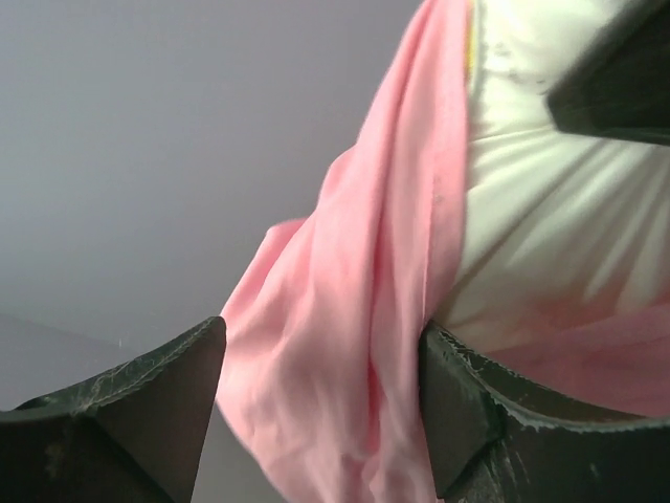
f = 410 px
[request] In terms of distance from the camera, by what margin does the point at (616, 366) exceed the point at (633, 481), in inches? Leave out the unit.
[reply] 3.1
[request] what is distance between the point at (616, 366) and the pillow at pixel (555, 211)
Answer in inches. Leave out the unit.
[reply] 2.1
[request] The point at (633, 481) is how far from the point at (77, 324), in inches? Leave out the unit.
[reply] 28.1
[request] please estimate depth for the pillow at pixel (555, 211)
Answer in inches. Leave out the unit.
[reply] 4.4
[request] depth of the point at (459, 77)
Answer in inches. Leave out the unit.
[reply] 4.7
[request] i need the depth for the point at (483, 261)
Answer in inches. Leave out the unit.
[reply] 4.6
[request] What distance is the point at (77, 324) from the camera at, in inches? Leave out the unit.
[reply] 23.9
[request] What is the distance between the camera and the point at (60, 151), in inches? Leave out the unit.
[reply] 19.3
